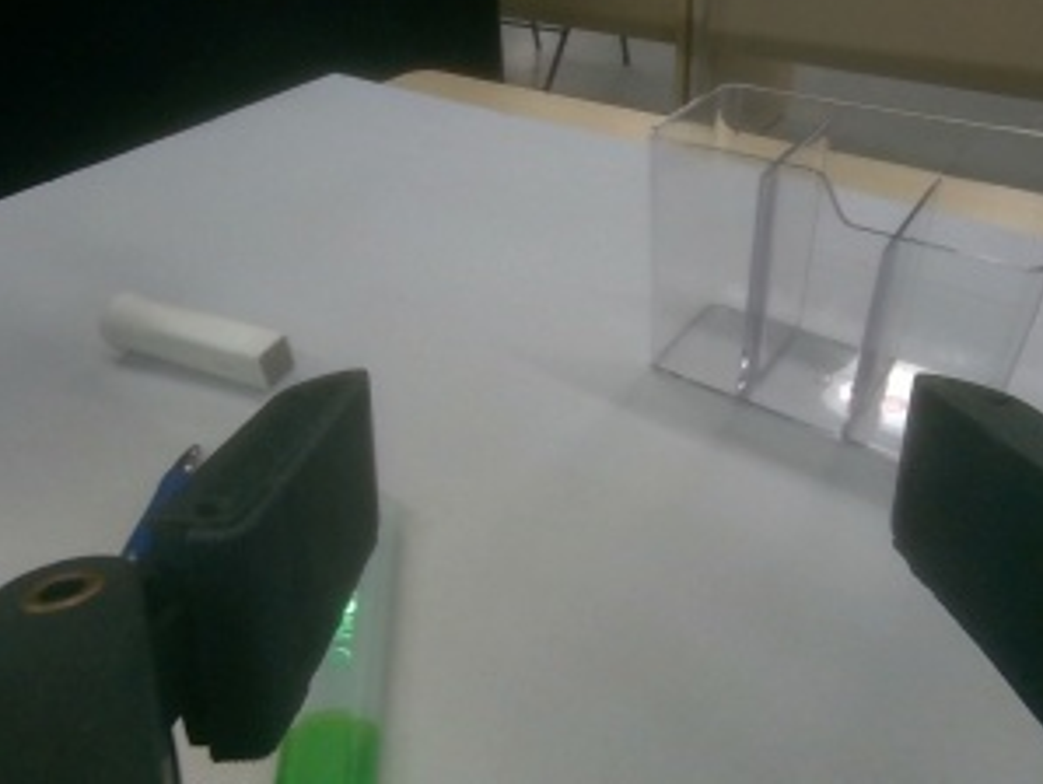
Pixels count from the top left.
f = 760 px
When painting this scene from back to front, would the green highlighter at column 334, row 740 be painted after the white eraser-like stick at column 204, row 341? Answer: yes
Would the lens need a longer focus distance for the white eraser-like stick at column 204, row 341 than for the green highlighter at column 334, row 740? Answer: yes
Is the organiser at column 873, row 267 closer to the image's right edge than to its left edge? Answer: yes
